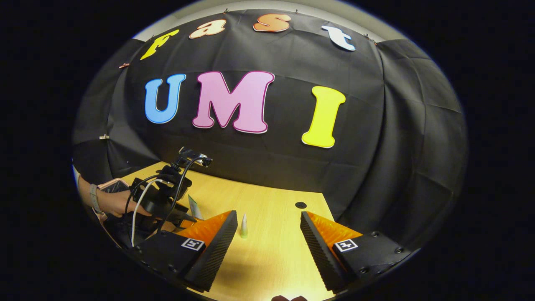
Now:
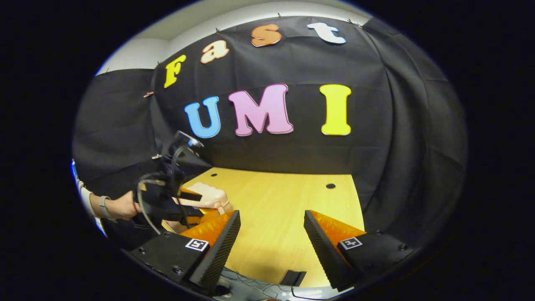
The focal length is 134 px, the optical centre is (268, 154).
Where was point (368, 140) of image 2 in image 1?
[350, 157]
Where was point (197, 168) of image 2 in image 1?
[142, 159]
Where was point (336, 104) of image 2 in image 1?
[326, 111]
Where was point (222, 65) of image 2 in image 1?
[208, 42]
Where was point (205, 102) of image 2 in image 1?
[169, 79]
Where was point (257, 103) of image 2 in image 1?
[230, 90]
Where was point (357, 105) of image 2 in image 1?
[348, 117]
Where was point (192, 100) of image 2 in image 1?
[157, 76]
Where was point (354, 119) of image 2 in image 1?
[340, 131]
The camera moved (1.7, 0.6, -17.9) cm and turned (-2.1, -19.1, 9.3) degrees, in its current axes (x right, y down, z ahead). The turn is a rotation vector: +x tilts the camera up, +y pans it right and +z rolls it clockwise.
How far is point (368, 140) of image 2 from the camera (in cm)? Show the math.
Match in image 1: (350, 157)
Lens distortion: too large to triangulate
Estimated depth ≈ 60.5 cm
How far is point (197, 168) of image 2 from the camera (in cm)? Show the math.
Match in image 1: (142, 159)
Lens distortion: too large to triangulate
Estimated depth ≈ 110.6 cm
